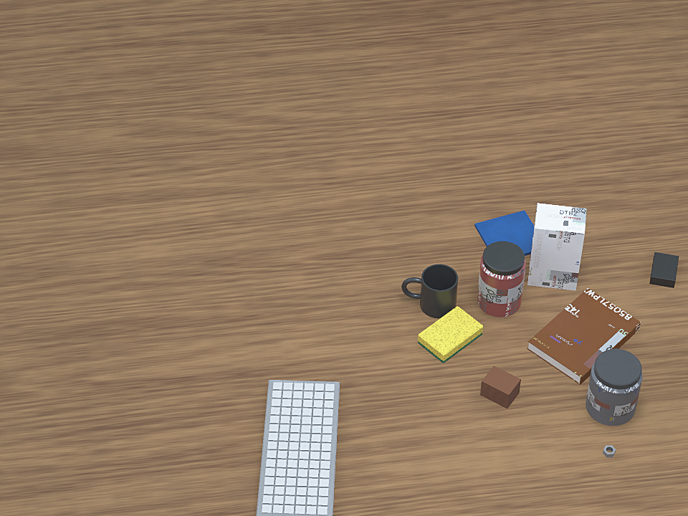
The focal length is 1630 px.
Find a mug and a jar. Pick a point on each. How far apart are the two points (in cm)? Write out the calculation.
Mug: at (435, 289), depth: about 302.8 cm
Jar: at (501, 279), depth: about 299.9 cm
Offset in the image plane: about 12.2 cm
Depth offset = 302.8 - 299.9 = 2.9 cm
Distance = sqrt(offset in the image plane^2 + depth offset^2) = sqrt(12.2^2 + 2.9^2) = 12.5 cm
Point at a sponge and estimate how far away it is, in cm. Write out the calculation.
Position in the image: (450, 334)
Edge pixels: (427, 351), (472, 317)
Size in pixels = sqrt((472 - 427)^2 + (351 - 317)^2) = 56 px
True size: about 11.0 cm
Distance from the camera = focal length * true size / size in pixels = 1630 * 11.0 / 56 = 320.2 cm
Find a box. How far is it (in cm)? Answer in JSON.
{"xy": [663, 269], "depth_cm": 313.6}
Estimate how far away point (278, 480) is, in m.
2.809
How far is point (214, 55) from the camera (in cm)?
360.4
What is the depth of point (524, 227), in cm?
323.4
